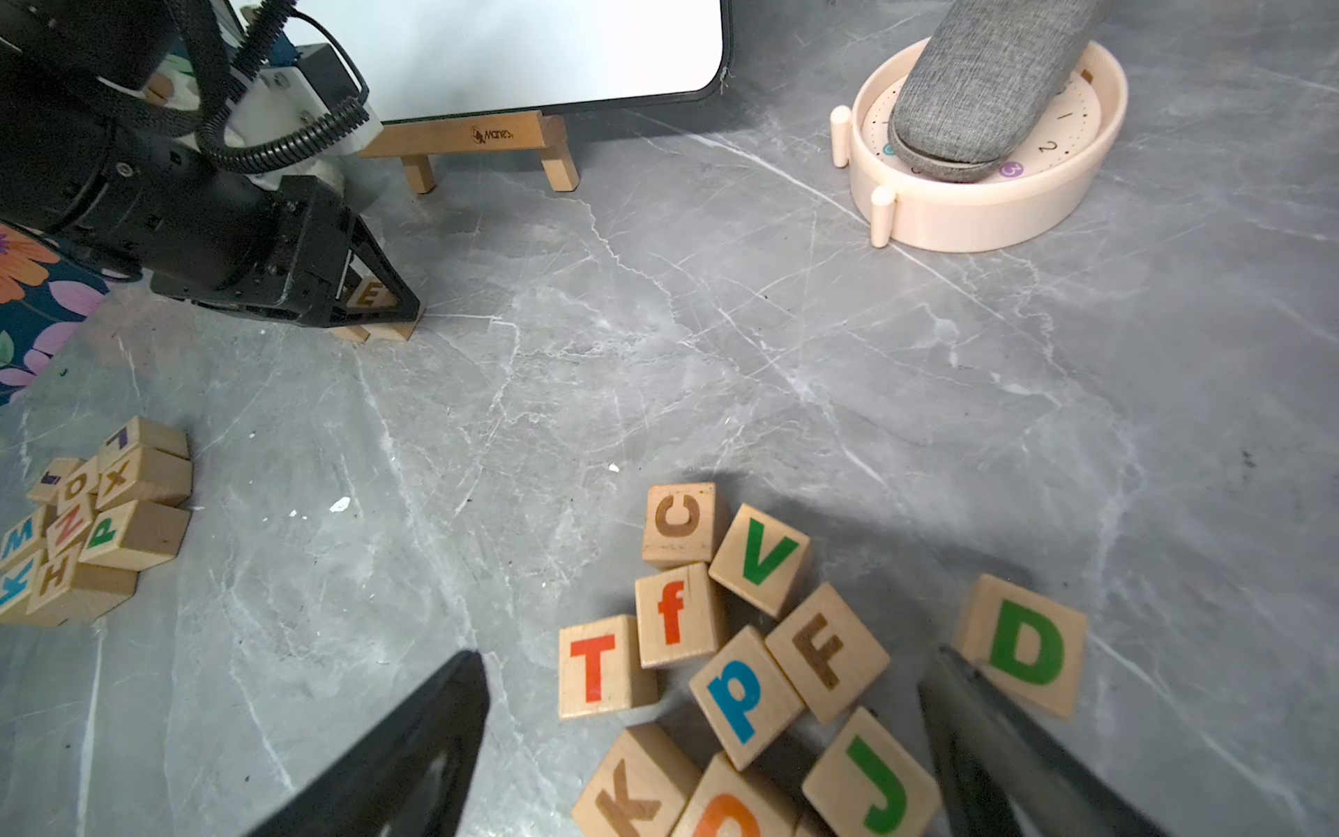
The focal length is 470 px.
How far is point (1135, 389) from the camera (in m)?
0.197
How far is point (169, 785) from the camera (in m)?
0.234
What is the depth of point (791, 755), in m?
0.172
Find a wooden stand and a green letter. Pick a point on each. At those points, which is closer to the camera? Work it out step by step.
Wooden stand: at (504, 132), depth ≈ 32.5 cm
Green letter: at (1015, 614), depth ≈ 15.0 cm
Depths: 15.0 < 32.5
Closer: green letter
